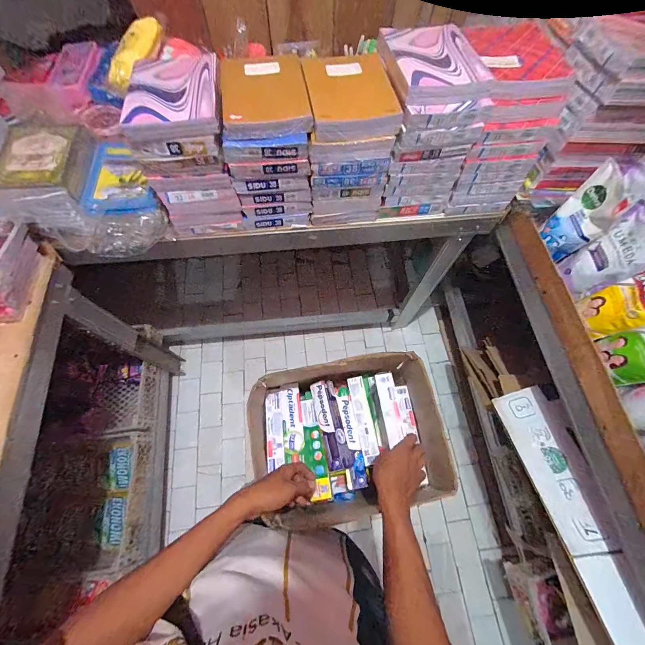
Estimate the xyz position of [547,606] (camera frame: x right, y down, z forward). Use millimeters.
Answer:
(605, 764, 817)

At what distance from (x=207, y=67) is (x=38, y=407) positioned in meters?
0.750

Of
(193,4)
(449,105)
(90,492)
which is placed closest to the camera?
(449,105)

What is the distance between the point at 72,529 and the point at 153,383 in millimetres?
511

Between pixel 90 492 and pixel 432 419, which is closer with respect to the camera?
pixel 432 419

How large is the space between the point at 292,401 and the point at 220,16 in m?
1.114

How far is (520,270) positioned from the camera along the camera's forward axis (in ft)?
2.583

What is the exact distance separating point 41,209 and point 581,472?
1.315 metres

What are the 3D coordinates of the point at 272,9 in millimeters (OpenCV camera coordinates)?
(-148, -924, 898)

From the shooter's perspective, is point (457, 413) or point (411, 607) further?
point (457, 413)

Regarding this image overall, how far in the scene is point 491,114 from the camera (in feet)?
1.892

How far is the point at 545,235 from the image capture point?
2.383 ft

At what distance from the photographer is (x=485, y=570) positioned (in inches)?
45.02

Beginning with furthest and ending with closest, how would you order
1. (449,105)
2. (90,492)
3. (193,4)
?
1. (90,492)
2. (193,4)
3. (449,105)

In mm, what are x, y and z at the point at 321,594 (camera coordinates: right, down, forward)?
(-2, 335, 374)

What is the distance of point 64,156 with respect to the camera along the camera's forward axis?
0.663 meters

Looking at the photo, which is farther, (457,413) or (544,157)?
(457,413)

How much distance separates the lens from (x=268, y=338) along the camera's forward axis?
1.478m

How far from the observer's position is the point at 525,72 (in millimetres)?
567

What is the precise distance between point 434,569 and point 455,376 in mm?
745

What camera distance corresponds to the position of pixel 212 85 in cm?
57.3

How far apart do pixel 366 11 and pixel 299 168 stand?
2.384 ft

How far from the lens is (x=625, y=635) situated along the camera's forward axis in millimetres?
576
